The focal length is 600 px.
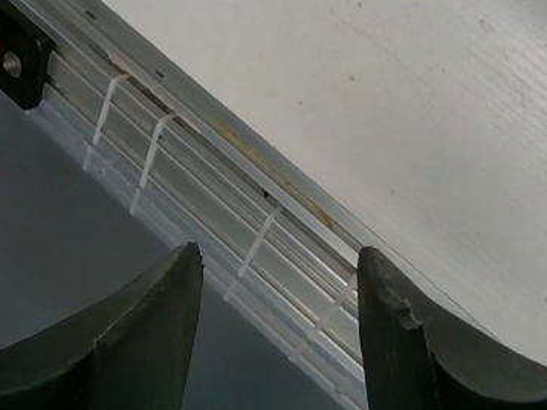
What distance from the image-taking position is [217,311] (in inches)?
18.21

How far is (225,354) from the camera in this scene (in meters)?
0.477

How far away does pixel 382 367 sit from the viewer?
10.6 centimetres

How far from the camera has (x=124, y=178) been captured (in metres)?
0.460

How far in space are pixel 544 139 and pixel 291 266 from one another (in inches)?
7.37

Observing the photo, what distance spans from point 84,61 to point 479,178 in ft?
0.958

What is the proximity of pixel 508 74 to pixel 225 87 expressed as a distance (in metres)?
0.170

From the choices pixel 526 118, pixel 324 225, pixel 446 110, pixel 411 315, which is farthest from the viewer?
pixel 324 225

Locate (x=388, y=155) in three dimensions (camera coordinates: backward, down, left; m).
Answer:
(-0.325, -0.027, -0.063)

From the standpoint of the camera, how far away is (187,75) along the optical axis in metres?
0.384

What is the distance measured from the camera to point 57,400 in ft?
0.217

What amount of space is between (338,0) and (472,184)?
11.8cm

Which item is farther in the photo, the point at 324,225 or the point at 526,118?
the point at 324,225

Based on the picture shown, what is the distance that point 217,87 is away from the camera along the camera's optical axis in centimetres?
37.4

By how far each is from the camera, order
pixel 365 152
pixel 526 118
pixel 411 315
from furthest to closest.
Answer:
1. pixel 365 152
2. pixel 526 118
3. pixel 411 315

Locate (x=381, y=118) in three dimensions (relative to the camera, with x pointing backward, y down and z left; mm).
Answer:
(-319, -46, -58)

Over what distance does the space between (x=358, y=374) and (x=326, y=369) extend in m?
0.025

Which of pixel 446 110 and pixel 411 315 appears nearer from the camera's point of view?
pixel 411 315

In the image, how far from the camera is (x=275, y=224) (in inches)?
15.64

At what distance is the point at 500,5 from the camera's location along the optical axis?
26.3cm

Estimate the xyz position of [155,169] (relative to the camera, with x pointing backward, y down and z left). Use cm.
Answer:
(-44.1, -2.6, 8.6)

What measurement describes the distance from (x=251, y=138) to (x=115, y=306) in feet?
0.916

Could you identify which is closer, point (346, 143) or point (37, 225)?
point (346, 143)
